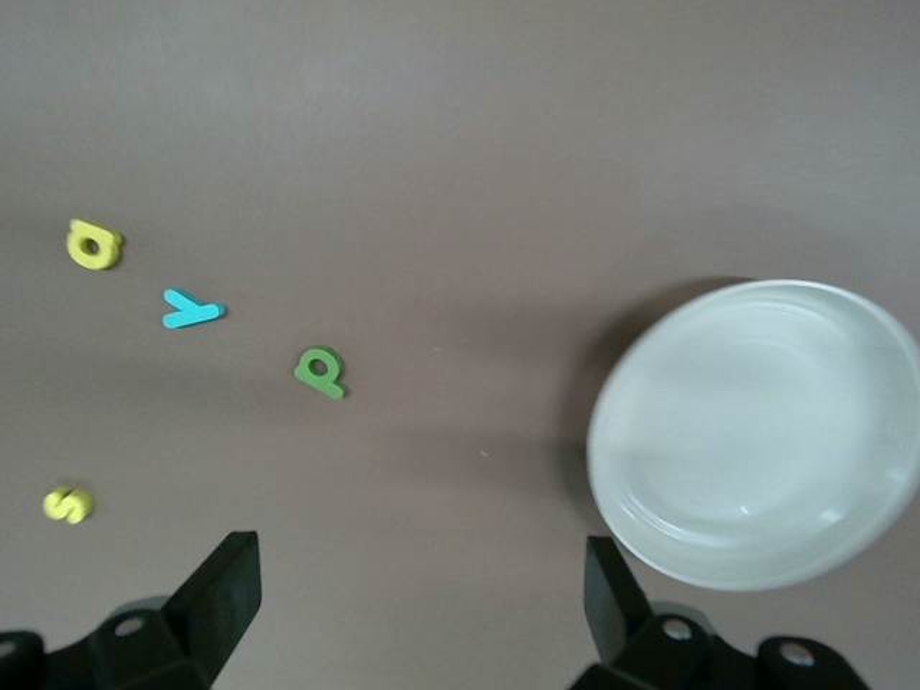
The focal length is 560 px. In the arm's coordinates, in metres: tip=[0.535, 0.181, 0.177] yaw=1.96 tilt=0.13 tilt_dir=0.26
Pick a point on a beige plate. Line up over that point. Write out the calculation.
Beige plate: pixel (755, 431)
Where the gripper would land: (447, 372)
Gap right in the image ~ 0.190 m
Gap up in the image ~ -0.039 m
Image right, in the arm's axes = (cos(yaw), sin(yaw)) = (cos(1.96), sin(1.96)) = (-0.379, 0.925)
Image up, in the arm's axes = (-sin(yaw), cos(yaw)) = (-0.925, -0.379)
Move = gap right * image right + gap up * image up = 0.190 * (-0.379, 0.925) + (-0.039) * (-0.925, -0.379) = (-0.036, 0.191) m
New position = tip + move = (0.535, 0.181) + (-0.036, 0.191) = (0.499, 0.372) m
Length of the move = sqrt((-0.036)**2 + 0.191**2) = 0.194 m
Already lined up (within 0.02 m)? 0.194 >= 0.02, so no
